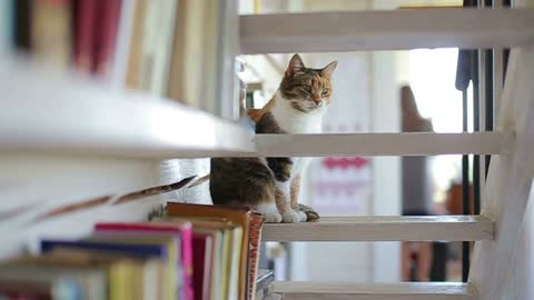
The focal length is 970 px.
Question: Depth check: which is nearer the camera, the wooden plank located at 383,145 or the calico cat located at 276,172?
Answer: The wooden plank

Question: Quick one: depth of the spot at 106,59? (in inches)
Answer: Around 53.9 inches

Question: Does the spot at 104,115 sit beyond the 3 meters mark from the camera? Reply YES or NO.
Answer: NO

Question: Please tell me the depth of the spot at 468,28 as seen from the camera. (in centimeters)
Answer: Around 177.4 centimeters

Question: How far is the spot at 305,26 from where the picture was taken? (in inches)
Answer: Around 71.1 inches

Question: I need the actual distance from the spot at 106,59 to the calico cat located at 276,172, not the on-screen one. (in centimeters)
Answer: Around 103.8 centimeters

